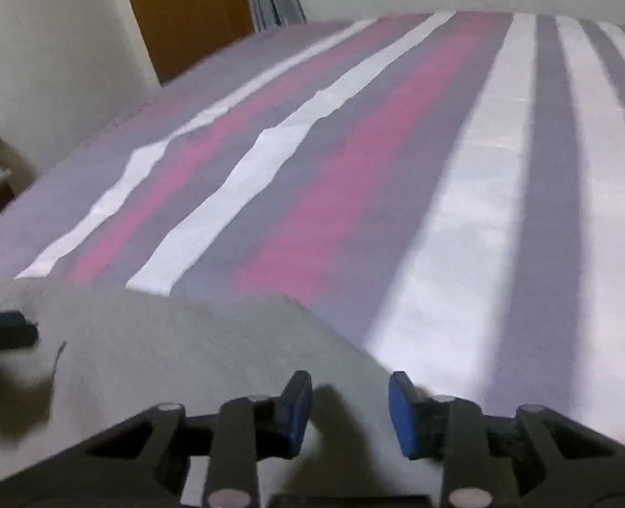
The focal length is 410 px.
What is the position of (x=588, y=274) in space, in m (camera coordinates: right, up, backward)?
(0.134, -0.008, -0.167)

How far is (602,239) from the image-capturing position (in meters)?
0.181

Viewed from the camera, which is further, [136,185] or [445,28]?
[445,28]

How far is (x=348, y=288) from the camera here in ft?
0.656

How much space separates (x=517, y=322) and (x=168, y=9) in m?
2.535

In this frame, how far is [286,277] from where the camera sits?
8.67 inches

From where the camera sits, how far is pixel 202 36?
2.036 metres

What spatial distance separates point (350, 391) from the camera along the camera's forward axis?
0.145m

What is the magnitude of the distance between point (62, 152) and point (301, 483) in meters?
2.449

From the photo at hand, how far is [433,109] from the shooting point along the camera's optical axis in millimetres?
345

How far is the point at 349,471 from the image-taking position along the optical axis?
12.1 cm

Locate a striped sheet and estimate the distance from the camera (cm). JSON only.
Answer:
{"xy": [498, 199], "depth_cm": 22.7}

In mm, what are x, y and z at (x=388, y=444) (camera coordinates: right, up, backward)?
(25, -64, -125)

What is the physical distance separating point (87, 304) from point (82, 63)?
242.2 cm

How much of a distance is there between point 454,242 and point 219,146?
276mm

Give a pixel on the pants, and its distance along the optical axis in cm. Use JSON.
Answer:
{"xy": [208, 349], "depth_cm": 17.8}

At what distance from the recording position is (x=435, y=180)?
0.839 ft

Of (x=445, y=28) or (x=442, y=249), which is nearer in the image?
(x=442, y=249)

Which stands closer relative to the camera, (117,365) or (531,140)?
(117,365)
